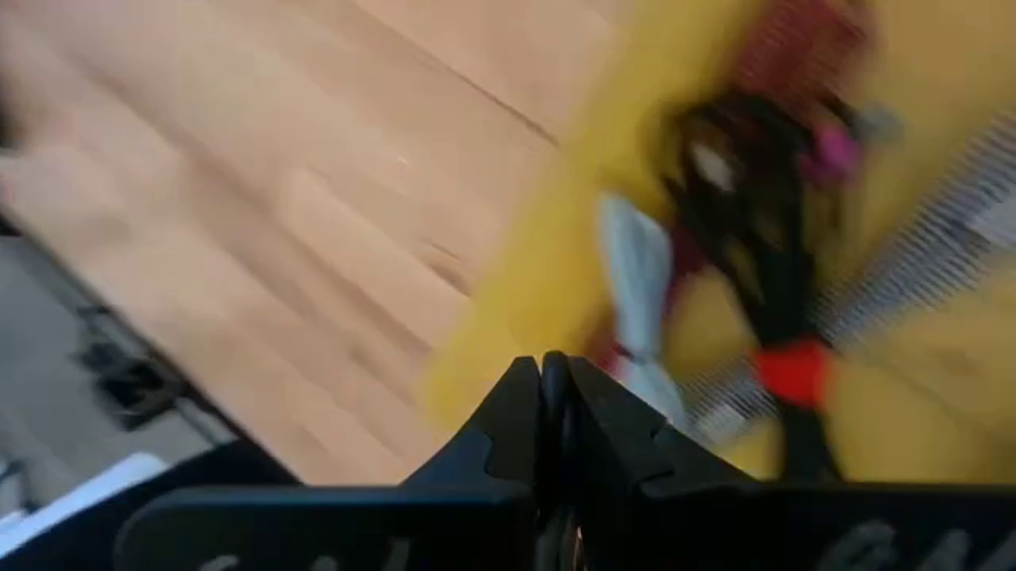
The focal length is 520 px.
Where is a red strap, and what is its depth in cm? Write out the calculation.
Pixel: (791, 365)
Edges: (789, 344), (789, 402)
Span in pixels = 402 − 344 = 58 px
Real span ≈ 2.0 cm
Depth = focal length × real span / span in pixels = 520 × 2.0 / 58 = 17.9 cm
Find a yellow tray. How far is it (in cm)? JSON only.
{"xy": [908, 435], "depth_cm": 19.1}
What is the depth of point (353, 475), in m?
0.37
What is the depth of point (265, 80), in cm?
27.2
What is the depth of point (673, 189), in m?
0.19
